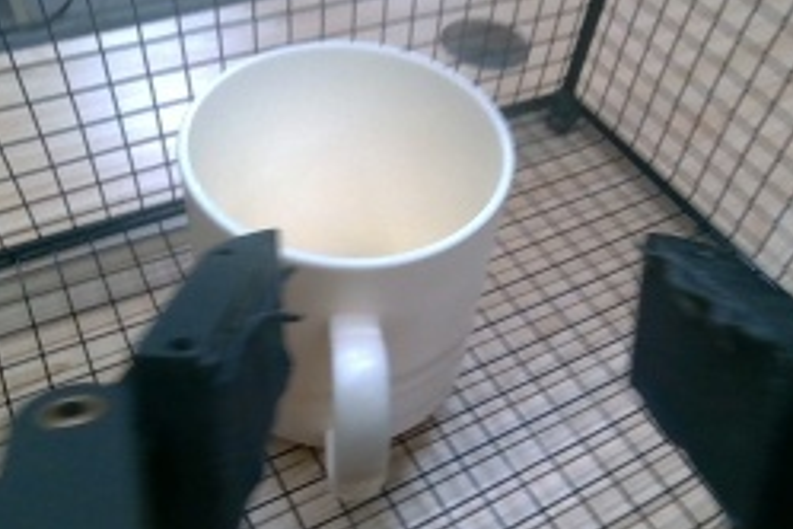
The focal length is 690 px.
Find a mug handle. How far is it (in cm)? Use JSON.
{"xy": [361, 377], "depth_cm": 14.1}
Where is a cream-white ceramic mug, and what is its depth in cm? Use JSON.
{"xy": [348, 144], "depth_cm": 20.8}
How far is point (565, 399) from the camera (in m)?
0.239
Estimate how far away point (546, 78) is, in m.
0.355
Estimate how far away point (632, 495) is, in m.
0.218
